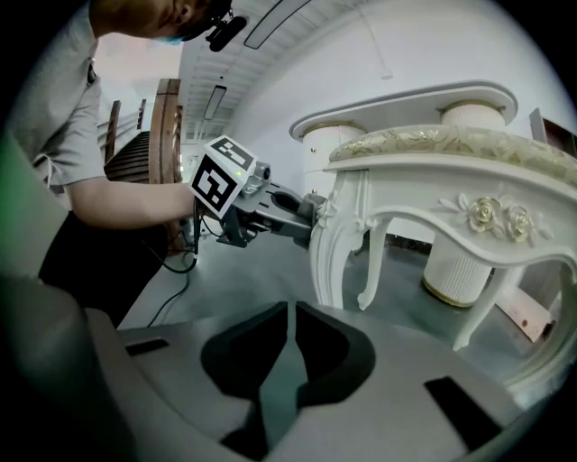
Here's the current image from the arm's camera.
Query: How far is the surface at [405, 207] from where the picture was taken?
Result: about 10 cm
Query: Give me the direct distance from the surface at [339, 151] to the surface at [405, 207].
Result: about 9 cm
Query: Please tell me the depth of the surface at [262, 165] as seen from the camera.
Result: about 18 cm
